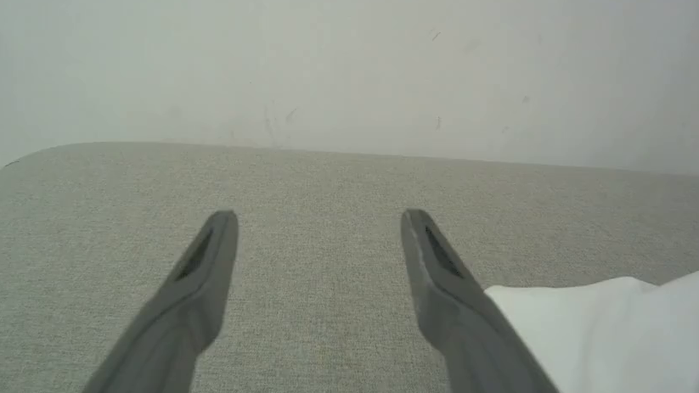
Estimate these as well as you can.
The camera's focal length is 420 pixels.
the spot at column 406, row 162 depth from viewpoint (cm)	47.2
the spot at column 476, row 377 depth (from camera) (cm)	6.7
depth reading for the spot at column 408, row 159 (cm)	48.1
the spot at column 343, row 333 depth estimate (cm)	26.1
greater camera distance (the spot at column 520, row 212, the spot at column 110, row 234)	spot at column 520, row 212
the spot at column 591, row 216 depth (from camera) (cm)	39.2
